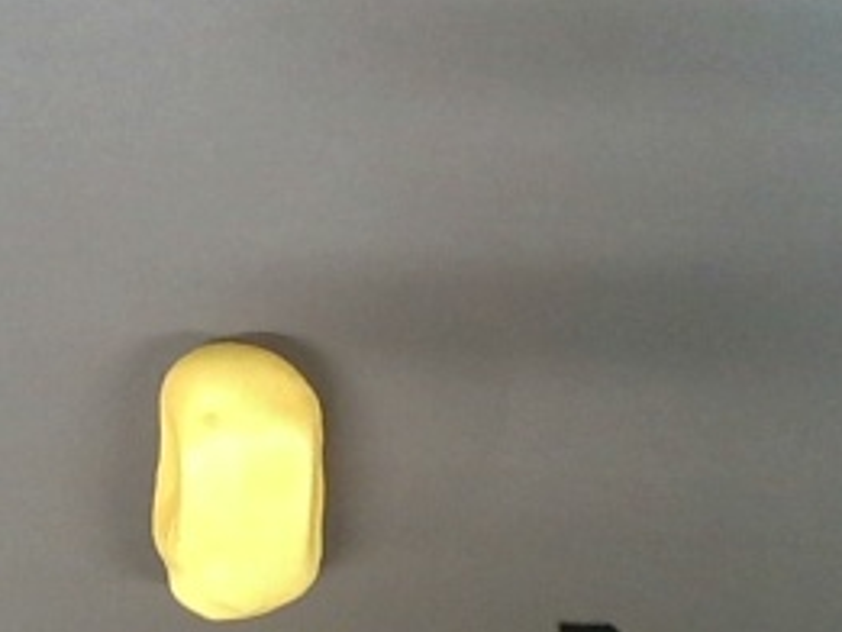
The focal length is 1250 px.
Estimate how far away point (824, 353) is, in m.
0.41
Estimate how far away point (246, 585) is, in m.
0.39
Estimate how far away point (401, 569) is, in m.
0.44
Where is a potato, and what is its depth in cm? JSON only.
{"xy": [246, 478], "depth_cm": 38.2}
